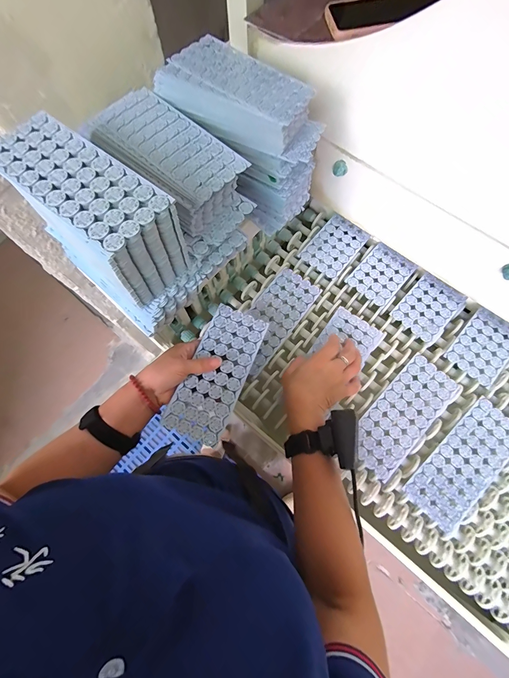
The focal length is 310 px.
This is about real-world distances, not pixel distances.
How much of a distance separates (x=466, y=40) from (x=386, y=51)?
97 mm

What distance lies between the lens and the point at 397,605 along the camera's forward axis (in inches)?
47.03

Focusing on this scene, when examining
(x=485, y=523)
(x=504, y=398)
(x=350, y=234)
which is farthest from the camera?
(x=350, y=234)

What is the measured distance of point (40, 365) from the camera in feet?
5.697

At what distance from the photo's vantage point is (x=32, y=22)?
17.99 inches

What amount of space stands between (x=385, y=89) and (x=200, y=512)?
56.3 centimetres

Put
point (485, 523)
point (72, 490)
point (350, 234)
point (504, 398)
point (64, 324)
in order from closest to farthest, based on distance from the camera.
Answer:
point (72, 490) → point (485, 523) → point (504, 398) → point (350, 234) → point (64, 324)

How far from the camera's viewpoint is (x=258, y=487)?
0.454 metres

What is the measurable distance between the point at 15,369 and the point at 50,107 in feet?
5.561

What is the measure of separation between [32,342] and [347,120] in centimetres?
198.0

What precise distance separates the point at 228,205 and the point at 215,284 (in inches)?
6.46

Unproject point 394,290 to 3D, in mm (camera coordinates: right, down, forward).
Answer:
(252, -88, 563)

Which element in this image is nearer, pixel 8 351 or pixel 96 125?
pixel 96 125

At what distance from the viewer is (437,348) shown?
1.822 feet

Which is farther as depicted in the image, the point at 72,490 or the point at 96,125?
the point at 96,125

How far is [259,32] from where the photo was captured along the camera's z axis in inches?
17.73

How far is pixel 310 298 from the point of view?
558 millimetres

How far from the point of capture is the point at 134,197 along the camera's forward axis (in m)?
0.296

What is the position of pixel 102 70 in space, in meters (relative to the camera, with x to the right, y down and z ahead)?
(-0.272, -0.480, 0.559)

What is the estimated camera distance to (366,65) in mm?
407

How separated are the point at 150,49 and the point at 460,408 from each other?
2.817 ft

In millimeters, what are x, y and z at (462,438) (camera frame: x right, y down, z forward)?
(320, 153, 480)

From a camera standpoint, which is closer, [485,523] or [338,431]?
[338,431]
